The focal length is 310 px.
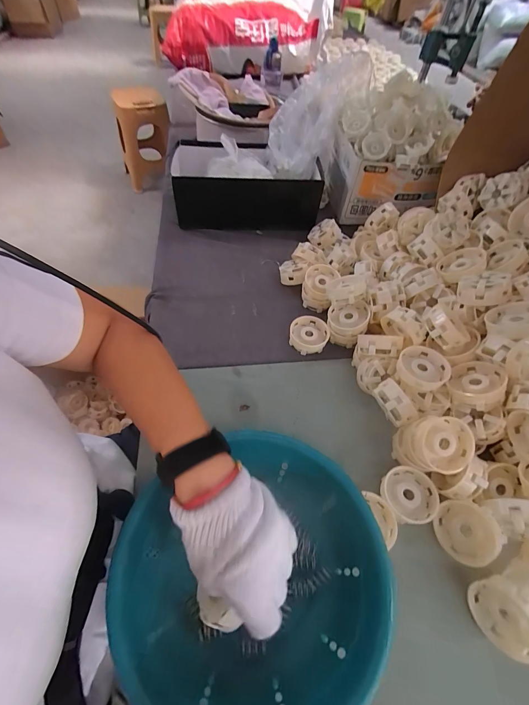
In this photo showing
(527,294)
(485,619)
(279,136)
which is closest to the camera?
(485,619)

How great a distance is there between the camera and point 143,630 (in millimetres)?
283

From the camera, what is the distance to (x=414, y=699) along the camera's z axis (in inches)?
12.84

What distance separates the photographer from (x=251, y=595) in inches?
9.28

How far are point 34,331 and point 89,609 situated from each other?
0.928ft

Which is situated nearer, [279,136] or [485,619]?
[485,619]

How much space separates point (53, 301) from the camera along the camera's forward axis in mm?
250

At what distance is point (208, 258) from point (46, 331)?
1.545 ft

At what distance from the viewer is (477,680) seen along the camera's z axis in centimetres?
32.7

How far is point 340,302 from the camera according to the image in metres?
0.54

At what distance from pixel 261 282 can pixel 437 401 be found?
1.275 feet

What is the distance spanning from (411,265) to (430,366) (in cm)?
21.4

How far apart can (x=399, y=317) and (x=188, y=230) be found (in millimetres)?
531

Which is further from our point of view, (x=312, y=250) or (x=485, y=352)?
(x=312, y=250)

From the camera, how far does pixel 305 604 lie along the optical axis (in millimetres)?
344

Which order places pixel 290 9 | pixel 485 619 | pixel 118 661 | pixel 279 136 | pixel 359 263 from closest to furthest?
pixel 118 661, pixel 485 619, pixel 359 263, pixel 279 136, pixel 290 9

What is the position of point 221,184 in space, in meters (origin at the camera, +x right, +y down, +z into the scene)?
(-0.095, -0.366, 0.691)

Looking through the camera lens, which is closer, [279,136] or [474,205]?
[474,205]

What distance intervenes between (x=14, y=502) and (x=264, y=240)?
2.219ft

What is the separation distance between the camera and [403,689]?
332 mm

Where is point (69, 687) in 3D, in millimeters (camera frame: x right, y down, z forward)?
(-193, 332, 286)

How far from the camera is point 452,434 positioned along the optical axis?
0.39 metres

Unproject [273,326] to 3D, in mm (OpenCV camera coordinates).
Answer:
(14, -46, 581)
